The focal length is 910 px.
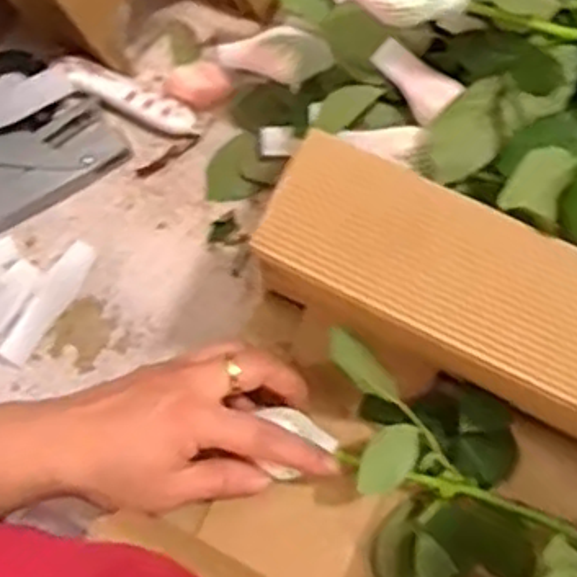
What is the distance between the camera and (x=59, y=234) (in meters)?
0.624

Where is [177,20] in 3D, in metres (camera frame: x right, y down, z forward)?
(-0.081, -0.196, 0.654)

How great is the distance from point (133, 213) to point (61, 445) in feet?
0.752

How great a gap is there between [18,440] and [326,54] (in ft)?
0.899

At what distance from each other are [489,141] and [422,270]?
99mm

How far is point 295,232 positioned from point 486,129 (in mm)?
129

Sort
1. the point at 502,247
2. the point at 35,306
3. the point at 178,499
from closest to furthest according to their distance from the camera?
1. the point at 502,247
2. the point at 178,499
3. the point at 35,306

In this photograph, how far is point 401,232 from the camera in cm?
41.5

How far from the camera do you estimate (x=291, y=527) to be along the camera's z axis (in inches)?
19.43

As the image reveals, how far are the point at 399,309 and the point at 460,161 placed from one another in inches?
4.10

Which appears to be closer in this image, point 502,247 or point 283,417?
point 502,247

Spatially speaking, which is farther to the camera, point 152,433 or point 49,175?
point 49,175

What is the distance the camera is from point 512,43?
17.90 inches

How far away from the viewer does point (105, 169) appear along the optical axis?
62.5cm

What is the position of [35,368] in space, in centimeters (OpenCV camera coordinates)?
(-16.7, 5.3, 60.8)

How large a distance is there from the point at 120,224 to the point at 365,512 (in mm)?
263

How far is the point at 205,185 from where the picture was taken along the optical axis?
0.630m

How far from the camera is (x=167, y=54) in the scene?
0.656m

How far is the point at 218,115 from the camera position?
2.102 feet

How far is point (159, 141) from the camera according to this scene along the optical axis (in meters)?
0.635

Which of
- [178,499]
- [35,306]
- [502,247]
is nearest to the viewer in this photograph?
[502,247]

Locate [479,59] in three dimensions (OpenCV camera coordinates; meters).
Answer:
(0.102, -0.122, 0.479)

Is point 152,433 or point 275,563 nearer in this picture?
point 152,433
